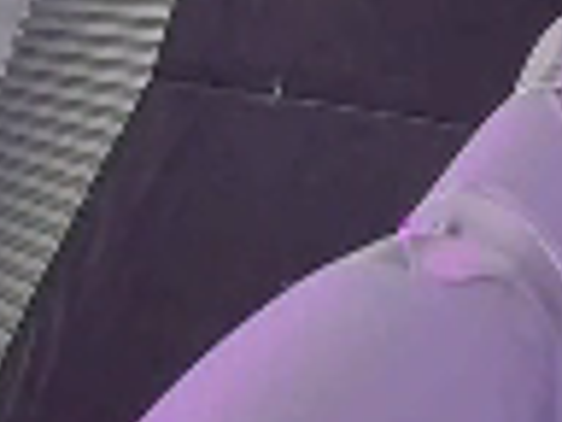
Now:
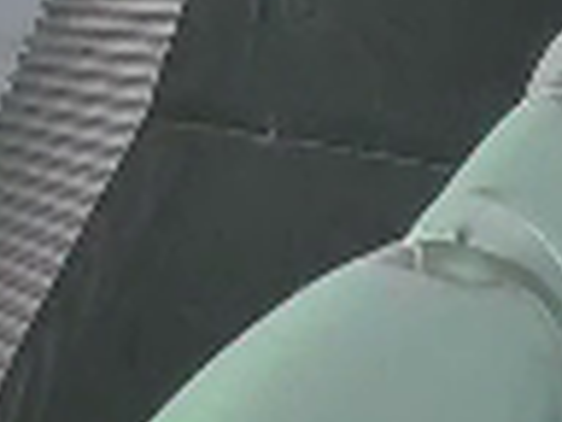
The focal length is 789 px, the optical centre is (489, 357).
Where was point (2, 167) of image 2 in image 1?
[8, 132]
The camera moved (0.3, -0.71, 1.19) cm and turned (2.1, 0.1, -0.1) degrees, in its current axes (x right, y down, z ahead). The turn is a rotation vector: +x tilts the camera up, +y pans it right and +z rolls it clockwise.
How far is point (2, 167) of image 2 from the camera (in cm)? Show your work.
In image 1: (8, 132)
Lens distortion: too large to triangulate
Estimated depth ≈ 128.2 cm
